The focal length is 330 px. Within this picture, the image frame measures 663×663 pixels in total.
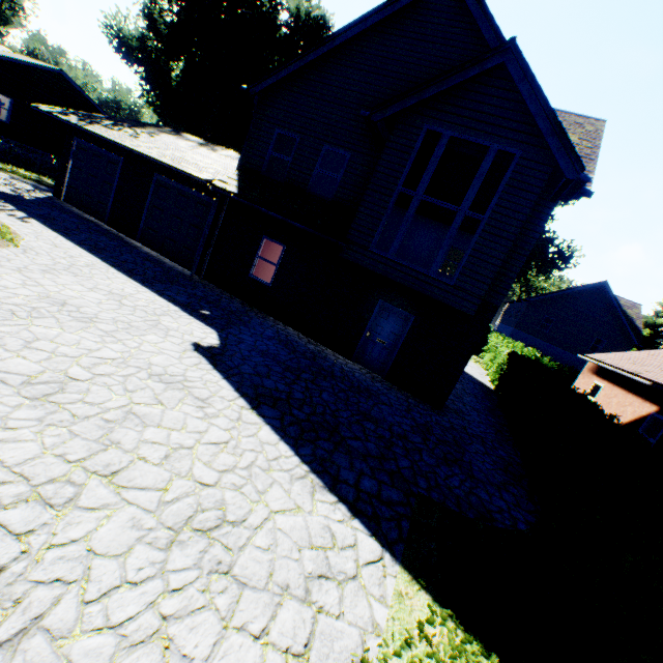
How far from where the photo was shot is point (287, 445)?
5.26 m

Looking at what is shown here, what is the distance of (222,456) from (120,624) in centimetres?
208

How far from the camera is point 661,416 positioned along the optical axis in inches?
402

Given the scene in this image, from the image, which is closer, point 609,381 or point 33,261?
point 33,261

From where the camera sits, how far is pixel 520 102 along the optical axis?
26.0ft

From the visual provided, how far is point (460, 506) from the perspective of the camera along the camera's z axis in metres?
5.71

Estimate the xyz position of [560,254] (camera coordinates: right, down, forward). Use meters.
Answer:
(30.37, -10.21, 43.88)

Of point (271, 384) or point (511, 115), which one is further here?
point (511, 115)

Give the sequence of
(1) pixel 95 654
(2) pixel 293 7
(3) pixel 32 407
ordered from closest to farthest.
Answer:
(1) pixel 95 654, (3) pixel 32 407, (2) pixel 293 7

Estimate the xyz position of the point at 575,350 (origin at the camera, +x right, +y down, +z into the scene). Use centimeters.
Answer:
(2555, 201, 3472)

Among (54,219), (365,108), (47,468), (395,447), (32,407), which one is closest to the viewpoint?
(47,468)

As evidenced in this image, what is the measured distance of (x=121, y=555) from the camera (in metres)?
2.83

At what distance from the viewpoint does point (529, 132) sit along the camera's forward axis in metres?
7.89

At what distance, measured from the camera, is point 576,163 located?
7102 millimetres

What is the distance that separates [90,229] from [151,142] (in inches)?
183

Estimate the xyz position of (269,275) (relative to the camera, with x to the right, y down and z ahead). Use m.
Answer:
(-3.18, -2.92, 17.12)

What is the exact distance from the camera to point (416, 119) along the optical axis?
880 cm

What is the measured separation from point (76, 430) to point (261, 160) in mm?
10864

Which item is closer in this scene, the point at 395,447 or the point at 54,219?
the point at 395,447

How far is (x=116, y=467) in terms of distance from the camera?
3607 millimetres

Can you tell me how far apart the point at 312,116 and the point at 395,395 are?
949cm

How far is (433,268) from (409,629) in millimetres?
7508

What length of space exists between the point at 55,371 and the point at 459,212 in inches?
351
